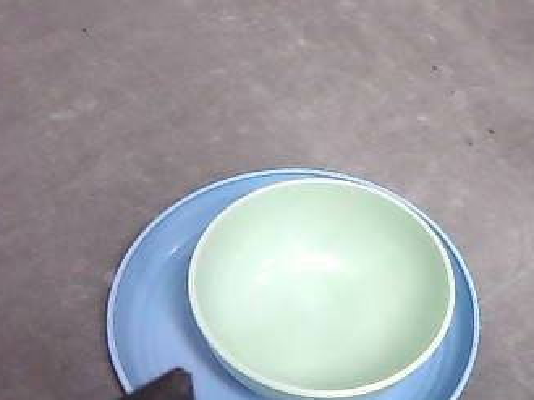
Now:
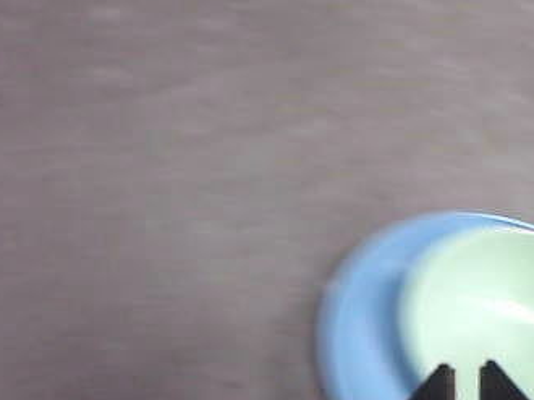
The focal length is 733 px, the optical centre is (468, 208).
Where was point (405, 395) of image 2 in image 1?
[208, 368]
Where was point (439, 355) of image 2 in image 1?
[238, 321]
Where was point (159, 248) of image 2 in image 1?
out of view
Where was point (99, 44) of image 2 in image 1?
out of view
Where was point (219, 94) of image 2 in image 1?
out of view
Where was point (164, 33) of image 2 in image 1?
out of view
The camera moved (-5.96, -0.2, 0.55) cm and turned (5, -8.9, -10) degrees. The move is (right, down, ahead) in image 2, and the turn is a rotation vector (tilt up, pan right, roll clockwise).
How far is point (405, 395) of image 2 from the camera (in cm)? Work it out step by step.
In image 1: (208, 368)
Lens distortion: small
With the camera's turn undone = (208, 368) rotated by (-5, 8.9, 10) degrees = (298, 390)
Shift in x = 298 - 405 = -107 px
Pixels from centre = 298 - 468 = -170 px
Depth = (focal length * move right - pixels from centre * move ahead) / shift = (733 * (-5.96) - (-170) * 0.55) / (-107) = (-4368.68 - (-93.5)) / (-107) = -4275.18 / (-107) = 40.0 cm
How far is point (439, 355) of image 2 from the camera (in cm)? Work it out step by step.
In image 1: (238, 321)
Lens distortion: small
With the camera's turn undone = (238, 321) rotated by (-5, 8.9, 10) degrees = (334, 351)
Shift in x = 334 - 439 = -105 px
Pixels from centre = 334 - 468 = -134 px
Depth = (focal length * move right - pixels from centre * move ahead) / shift = (733 * (-5.96) - (-134) * 0.55) / (-105) = (-4368.68 - (-73.7)) / (-105) = -4294.98 / (-105) = 40.9 cm
